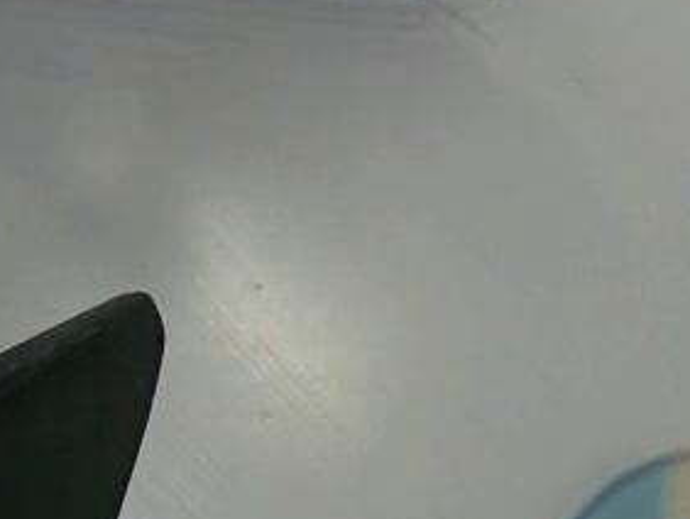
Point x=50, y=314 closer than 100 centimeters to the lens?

yes

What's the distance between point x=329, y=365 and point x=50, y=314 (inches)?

roughly 5.9 inches

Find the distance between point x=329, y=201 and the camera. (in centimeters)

roughly 55.2 centimeters

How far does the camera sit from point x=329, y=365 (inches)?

roughly 20.5 inches

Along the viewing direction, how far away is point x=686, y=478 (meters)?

roughly 0.487 meters

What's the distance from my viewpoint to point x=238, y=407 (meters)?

roughly 0.514 meters

